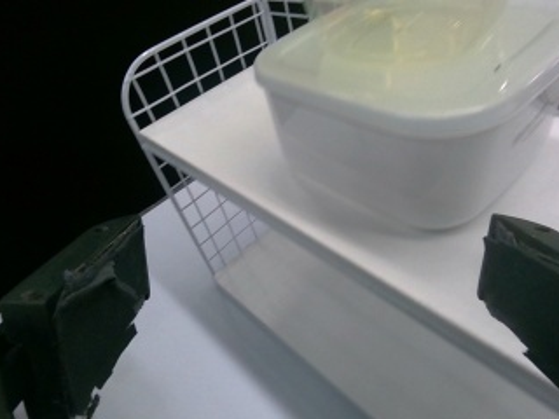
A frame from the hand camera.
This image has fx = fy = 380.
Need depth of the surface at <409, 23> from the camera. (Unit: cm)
18.5 cm

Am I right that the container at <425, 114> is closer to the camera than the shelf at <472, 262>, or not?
yes

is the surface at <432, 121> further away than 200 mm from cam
no

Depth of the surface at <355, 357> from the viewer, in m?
0.326 m

